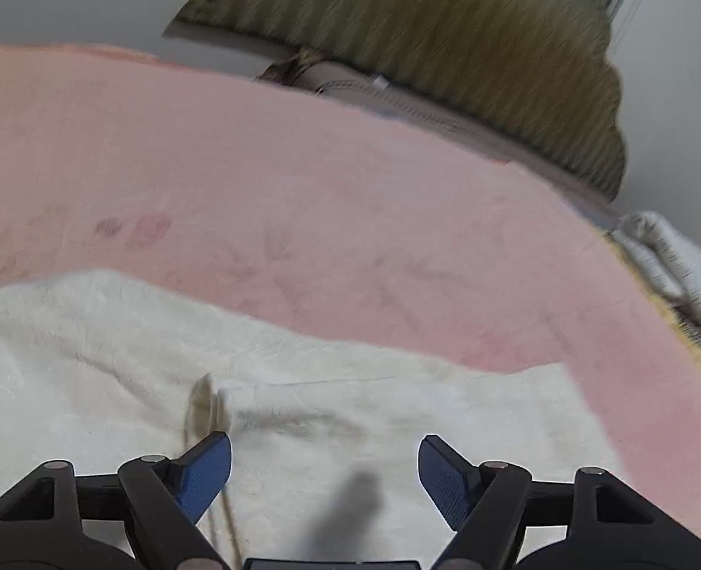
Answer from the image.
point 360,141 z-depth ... 52.6 cm
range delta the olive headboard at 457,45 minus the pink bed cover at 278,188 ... 93.5 cm
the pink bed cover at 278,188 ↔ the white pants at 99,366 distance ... 23.4 cm
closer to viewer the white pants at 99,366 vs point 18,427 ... point 18,427
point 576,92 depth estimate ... 150.8 cm
